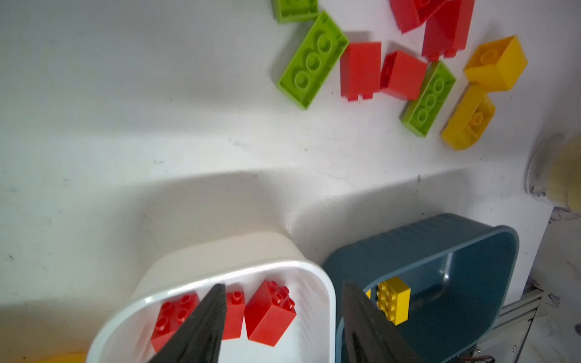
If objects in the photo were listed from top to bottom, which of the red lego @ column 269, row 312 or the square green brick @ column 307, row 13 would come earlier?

The square green brick.

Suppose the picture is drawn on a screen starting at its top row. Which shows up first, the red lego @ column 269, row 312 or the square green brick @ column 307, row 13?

The square green brick.

